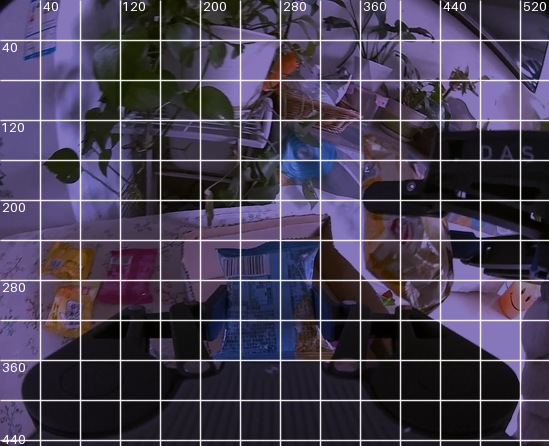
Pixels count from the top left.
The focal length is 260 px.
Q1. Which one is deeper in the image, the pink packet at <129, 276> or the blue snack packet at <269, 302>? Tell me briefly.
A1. The pink packet is deeper.

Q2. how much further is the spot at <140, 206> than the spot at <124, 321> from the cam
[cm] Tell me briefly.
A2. That's about 53.7 centimeters.

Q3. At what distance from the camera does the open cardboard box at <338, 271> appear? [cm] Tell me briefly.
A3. Somewhere near 32.9 centimeters.

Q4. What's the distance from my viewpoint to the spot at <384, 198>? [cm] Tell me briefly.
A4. Roughly 11.5 centimeters.

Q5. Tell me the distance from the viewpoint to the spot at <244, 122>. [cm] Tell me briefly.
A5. I'd say 36.2 centimeters.

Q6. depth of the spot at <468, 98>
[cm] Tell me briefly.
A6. Approximately 62.2 centimeters.

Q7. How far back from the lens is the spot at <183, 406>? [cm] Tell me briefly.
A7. I'd estimate 4.5 centimeters.

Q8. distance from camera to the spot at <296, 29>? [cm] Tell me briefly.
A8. It's roughly 53.6 centimeters from the lens.

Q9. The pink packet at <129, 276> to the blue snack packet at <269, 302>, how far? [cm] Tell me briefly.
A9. Approximately 22.9 centimeters.

